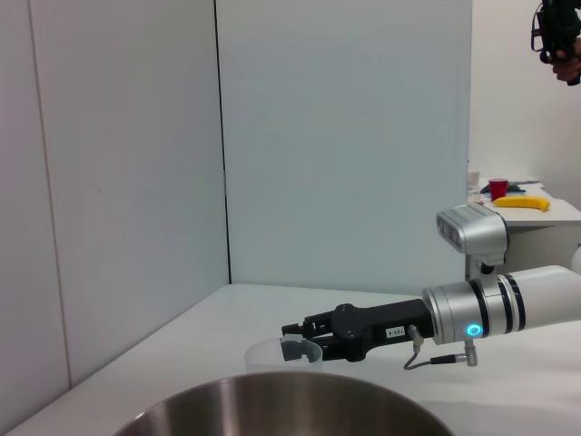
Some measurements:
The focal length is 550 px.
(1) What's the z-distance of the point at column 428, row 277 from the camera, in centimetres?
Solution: The point at column 428, row 277 sits about 88.1 centimetres away.
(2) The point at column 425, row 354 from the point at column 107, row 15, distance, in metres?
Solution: Somewhere around 0.547 metres.
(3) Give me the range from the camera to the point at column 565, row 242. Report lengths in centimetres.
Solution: Its depth is about 182.7 centimetres.
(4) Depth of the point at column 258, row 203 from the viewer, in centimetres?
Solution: 94.8 centimetres or so.
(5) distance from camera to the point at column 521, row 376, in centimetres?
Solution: Roughly 60.2 centimetres from the viewpoint.
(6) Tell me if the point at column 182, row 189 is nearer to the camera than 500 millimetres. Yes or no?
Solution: No
